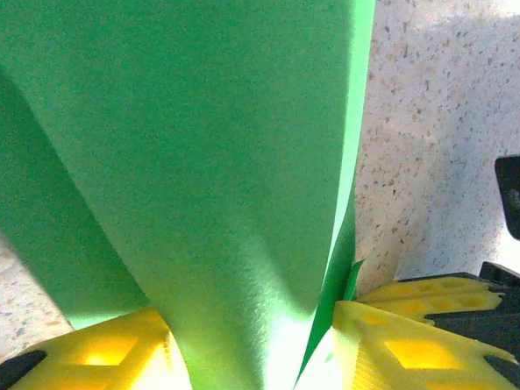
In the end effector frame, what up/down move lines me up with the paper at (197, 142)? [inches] up: 2
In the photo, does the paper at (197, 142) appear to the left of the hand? yes
